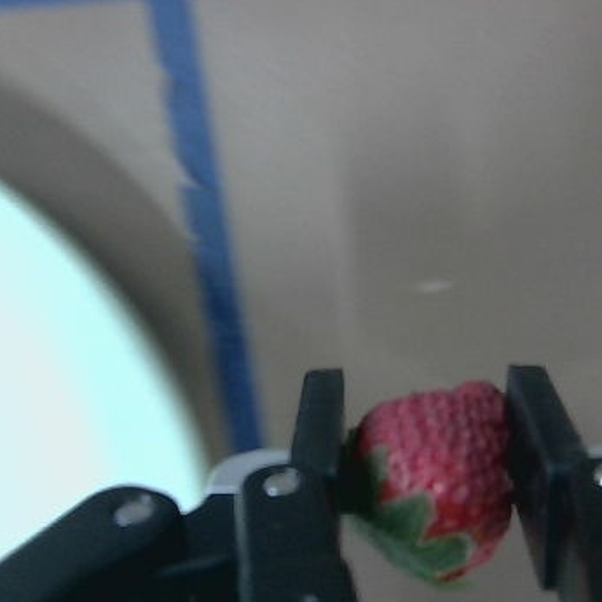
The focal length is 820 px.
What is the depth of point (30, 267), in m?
0.172
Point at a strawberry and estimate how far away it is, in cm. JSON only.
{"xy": [430, 491], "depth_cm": 12.7}
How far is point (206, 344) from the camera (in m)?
0.181
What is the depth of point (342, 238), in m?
0.173
